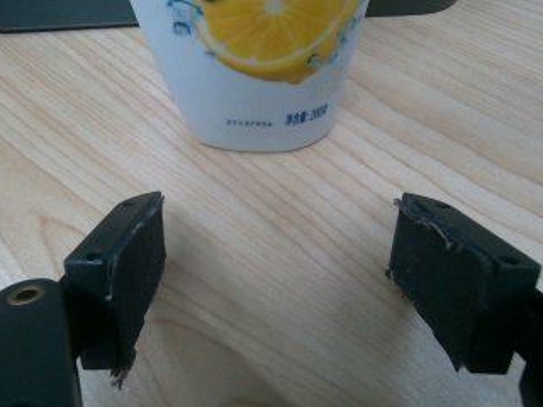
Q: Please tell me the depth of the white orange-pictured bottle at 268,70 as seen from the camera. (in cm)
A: 9.3 centimeters
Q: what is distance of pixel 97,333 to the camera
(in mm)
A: 59 millimeters
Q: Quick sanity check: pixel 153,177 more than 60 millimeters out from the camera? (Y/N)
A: Y
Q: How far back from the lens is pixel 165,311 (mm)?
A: 97 millimeters
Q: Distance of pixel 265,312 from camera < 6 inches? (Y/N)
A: Y
